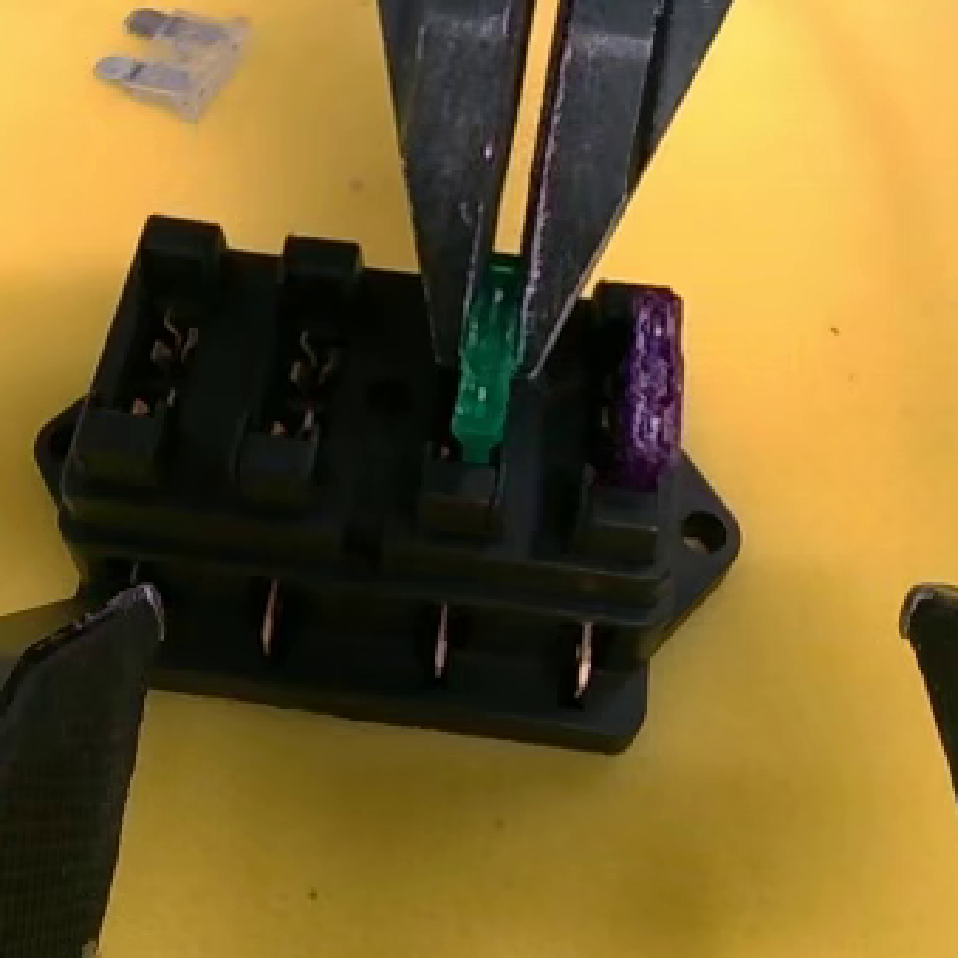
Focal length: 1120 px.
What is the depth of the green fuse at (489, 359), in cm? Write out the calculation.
Physical size ≈ 2.1 cm
Endpoints: (474, 465), (504, 255)
Size in the image = √((504 - 474)² + (465 - 255)²) = 212 px
Distance = focal length × physical size / size in the image = 1120 × 2.1 / 212 = 11.1 cm
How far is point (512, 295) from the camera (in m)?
0.110
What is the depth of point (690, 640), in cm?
13.4
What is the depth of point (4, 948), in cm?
6.9
